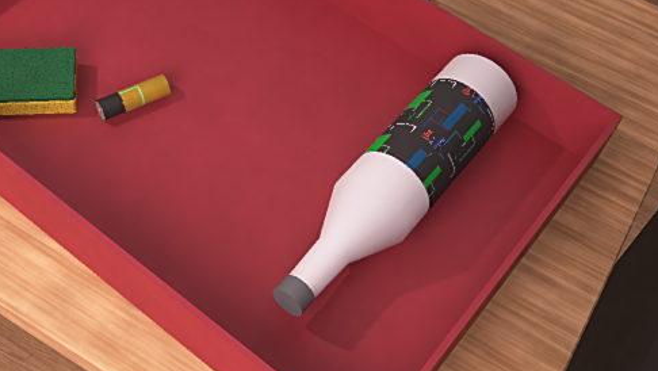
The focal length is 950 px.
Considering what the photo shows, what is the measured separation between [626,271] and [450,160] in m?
0.554

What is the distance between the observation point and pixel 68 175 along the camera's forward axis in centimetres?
85.8

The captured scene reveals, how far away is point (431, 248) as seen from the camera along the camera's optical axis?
2.836 feet

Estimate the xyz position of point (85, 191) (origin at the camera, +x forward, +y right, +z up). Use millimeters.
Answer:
(851, -220, -6)

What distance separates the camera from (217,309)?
80.5 cm

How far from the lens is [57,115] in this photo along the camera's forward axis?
89.2 cm

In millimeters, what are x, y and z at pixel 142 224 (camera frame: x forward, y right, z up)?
(840, -166, -35)

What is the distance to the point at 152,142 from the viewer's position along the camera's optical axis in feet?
2.916

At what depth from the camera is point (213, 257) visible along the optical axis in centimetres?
83.1

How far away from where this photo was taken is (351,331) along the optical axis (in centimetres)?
81.1

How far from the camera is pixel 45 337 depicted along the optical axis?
0.787 meters

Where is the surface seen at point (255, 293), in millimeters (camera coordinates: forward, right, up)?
(818, -63, -92)

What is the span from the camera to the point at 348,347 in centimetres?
80.2
